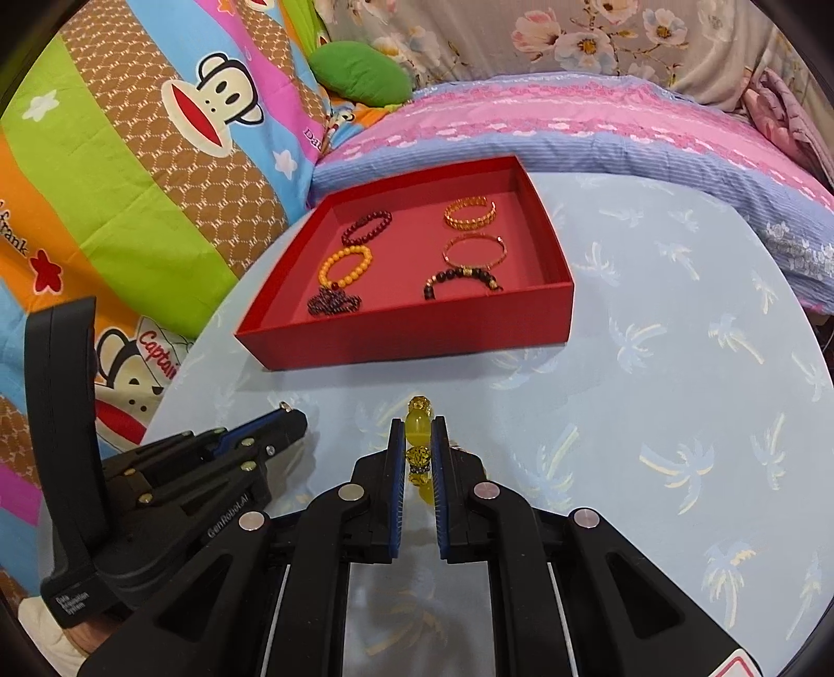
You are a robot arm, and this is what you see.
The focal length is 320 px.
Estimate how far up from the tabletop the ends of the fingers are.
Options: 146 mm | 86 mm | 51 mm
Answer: 51 mm
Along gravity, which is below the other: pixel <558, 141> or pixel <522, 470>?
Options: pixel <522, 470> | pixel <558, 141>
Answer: pixel <522, 470>
